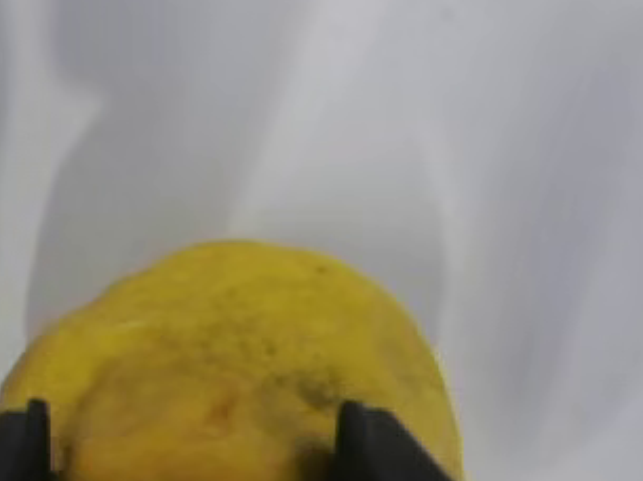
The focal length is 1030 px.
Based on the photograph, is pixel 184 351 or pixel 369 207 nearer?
pixel 184 351

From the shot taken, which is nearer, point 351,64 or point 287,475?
point 287,475

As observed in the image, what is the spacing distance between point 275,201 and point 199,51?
0.032 meters

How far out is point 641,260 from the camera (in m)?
0.201

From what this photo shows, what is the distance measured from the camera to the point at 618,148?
0.201 meters

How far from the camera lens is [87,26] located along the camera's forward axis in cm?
19.4

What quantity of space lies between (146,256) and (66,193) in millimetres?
20

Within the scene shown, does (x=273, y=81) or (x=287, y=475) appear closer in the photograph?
(x=287, y=475)

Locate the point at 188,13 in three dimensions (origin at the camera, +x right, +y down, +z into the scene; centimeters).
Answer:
(-2.5, -4.3, 19.6)

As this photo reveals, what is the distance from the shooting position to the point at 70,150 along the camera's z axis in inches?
7.63

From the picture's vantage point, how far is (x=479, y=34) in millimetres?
200

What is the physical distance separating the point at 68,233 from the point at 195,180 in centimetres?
2.6

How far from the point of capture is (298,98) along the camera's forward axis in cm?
19.7

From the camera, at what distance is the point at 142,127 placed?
0.195 meters

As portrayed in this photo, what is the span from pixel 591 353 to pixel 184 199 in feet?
0.266

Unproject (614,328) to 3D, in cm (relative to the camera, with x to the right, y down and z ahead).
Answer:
(5.4, 1.6, 20.0)

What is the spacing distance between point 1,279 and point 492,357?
9.4cm

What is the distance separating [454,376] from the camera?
0.650ft

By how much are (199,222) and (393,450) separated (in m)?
0.098

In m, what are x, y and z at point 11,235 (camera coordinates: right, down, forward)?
(-0.059, -0.001, 0.192)

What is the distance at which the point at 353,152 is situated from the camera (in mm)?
198
